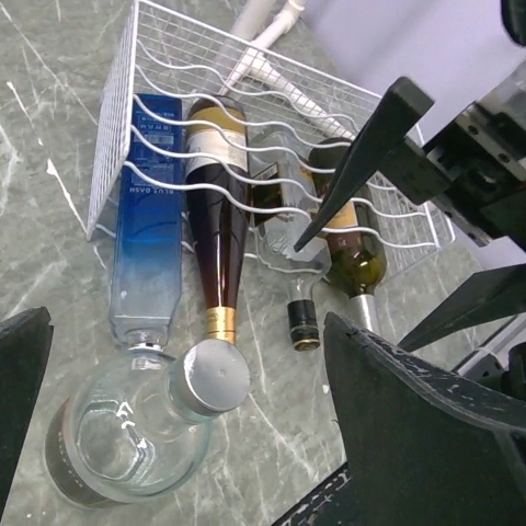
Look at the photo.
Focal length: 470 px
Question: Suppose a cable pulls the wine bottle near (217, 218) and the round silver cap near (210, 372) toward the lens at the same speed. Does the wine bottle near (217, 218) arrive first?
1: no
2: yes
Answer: 1

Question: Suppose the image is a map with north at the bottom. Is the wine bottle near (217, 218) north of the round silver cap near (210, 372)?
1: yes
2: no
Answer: 2

